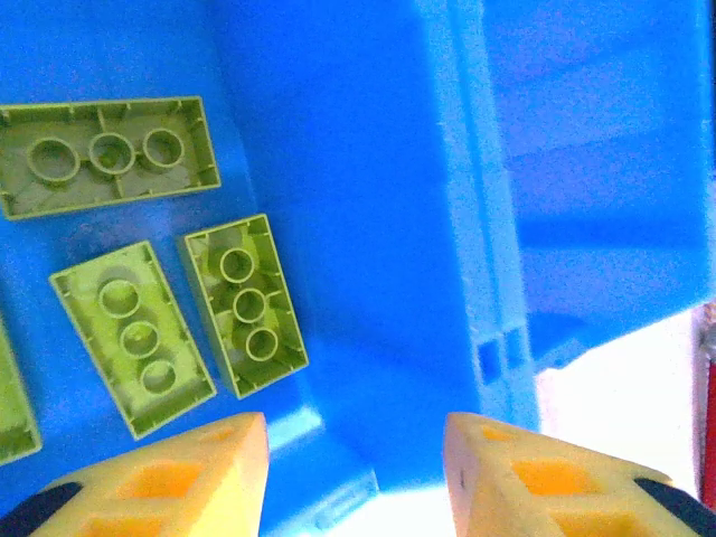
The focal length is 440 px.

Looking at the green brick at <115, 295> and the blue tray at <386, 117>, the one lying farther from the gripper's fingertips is the green brick.
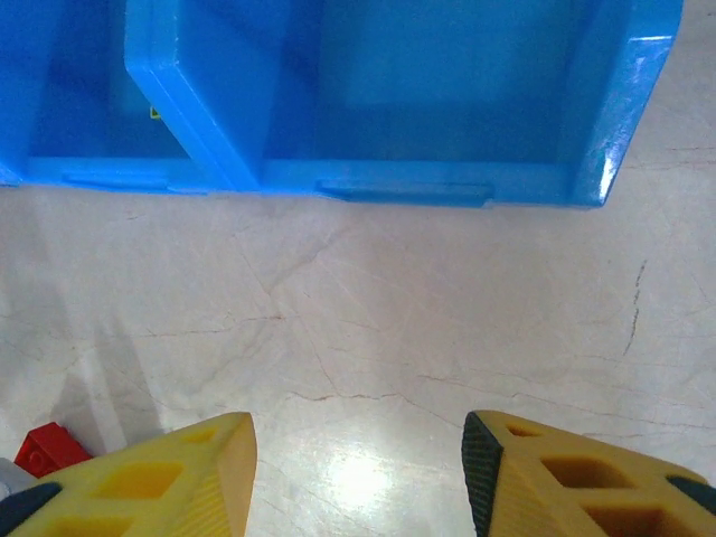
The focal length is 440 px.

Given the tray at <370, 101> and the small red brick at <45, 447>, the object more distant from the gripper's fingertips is the small red brick.
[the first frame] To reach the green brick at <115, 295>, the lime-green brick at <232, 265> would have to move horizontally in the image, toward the left.
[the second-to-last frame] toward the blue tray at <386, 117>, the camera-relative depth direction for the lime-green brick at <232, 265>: closer
